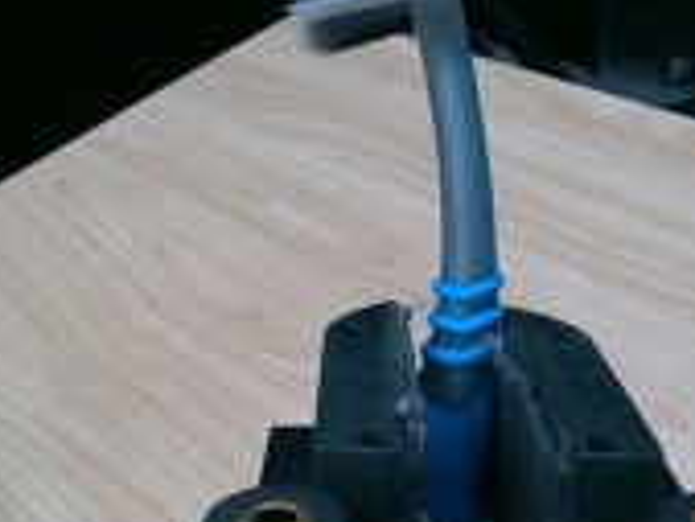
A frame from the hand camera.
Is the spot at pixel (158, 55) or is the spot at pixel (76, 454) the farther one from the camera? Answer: The spot at pixel (158, 55), it's more distant.
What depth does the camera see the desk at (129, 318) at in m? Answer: About 0.438m.
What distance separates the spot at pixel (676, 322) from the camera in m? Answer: Around 0.360m.
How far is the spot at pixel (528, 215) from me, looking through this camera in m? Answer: The depth is 0.434m.
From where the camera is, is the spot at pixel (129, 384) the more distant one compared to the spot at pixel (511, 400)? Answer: yes
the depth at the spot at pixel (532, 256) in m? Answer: About 0.411m from the camera.
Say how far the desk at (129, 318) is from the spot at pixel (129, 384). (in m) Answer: roughly 0.046m
